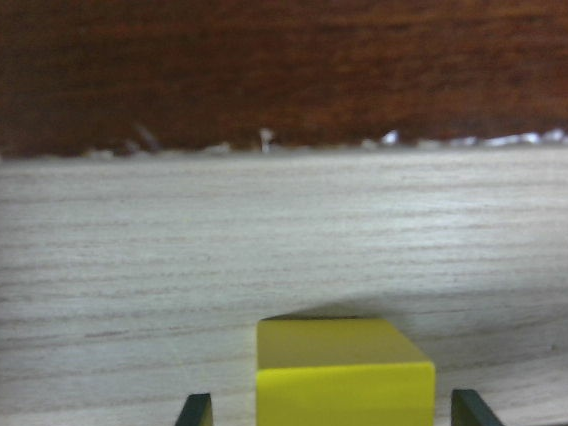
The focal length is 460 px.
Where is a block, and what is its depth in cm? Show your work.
Location: (345, 395)
Edges: (257, 399), (433, 399)
Apparent span = 433 - 257 = 176 px
Actual span ≈ 5.0 cm
Depth = focal length * actual span / apparent span = 460 * 5.0 / 176 = 13.1 cm
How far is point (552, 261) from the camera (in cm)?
18.5
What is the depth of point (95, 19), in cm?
7.9
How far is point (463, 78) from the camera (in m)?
0.09
